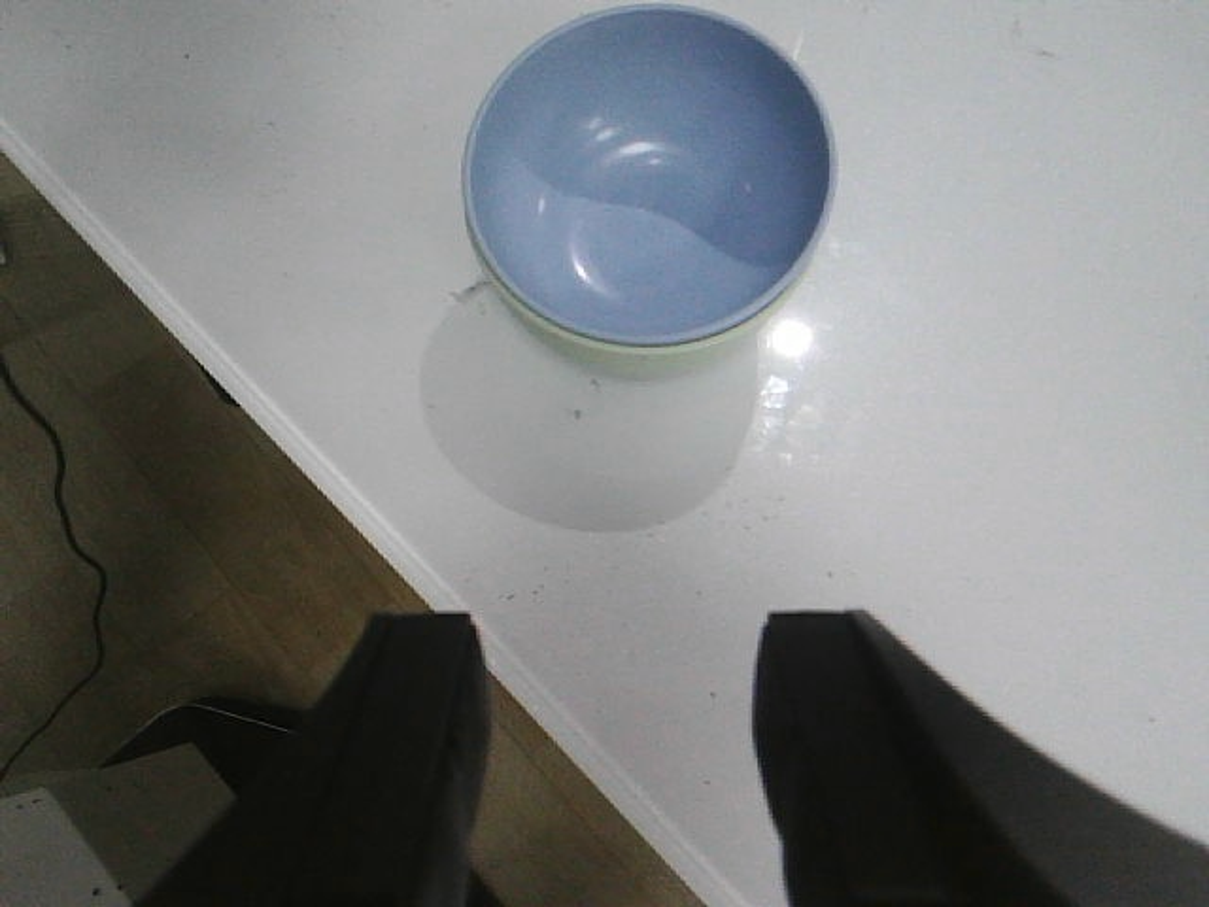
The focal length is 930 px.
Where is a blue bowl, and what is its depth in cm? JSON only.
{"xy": [648, 161], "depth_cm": 39.7}
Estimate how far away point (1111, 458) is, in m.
0.376
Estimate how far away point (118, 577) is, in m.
1.128
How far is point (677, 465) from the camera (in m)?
0.373
